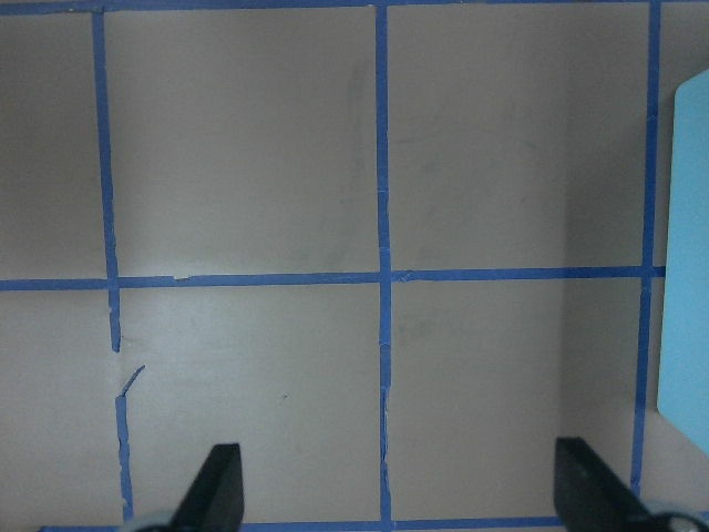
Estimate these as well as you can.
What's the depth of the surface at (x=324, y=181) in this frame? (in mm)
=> 453 millimeters
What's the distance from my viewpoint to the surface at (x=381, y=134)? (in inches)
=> 17.7 inches
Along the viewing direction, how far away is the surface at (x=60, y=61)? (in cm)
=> 44.0 centimeters
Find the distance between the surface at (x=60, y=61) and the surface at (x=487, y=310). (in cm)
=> 43.5 centimeters
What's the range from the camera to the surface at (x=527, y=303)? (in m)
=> 0.466 meters
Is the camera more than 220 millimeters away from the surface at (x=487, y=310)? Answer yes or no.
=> yes
